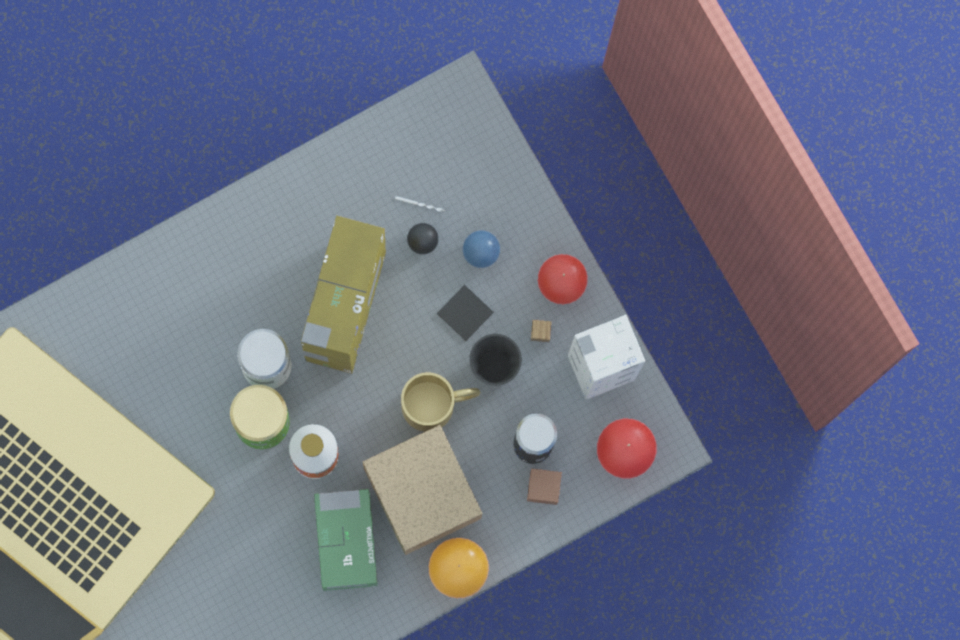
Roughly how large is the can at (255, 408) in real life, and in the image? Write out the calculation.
Physical size ~ 8.6 cm
Edge pixels: (245, 388), (274, 445)
Size in the image = sqrt((274 - 245)**2 + (445 - 388)**2) = 64 px
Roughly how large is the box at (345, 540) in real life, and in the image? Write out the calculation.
Physical size ~ 12.7 cm
Edge pixels: (341, 491), (349, 588)
Size in the image = sqrt((349 - 341)**2 + (588 - 491)**2) = 97 px
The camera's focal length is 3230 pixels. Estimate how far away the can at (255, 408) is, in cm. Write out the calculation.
Distance = focal length * physical size / size in the image = 3230 * 8.6 / 64 = 434.0 cm
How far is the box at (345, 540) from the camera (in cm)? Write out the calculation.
Distance = focal length * physical size / size in the image = 3230 * 12.7 / 97 = 422.9 cm
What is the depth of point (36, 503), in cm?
428.7
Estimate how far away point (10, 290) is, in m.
5.039
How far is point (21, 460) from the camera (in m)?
4.295
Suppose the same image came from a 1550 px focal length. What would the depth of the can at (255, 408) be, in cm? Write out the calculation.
Distance = focal length * physical size / size in the image = 1550 * 8.6 / 64 = 208.3 cm
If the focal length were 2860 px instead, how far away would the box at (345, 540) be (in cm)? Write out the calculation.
Distance = focal length * physical size / size in the image = 2860 * 12.7 / 97 = 374.5 cm
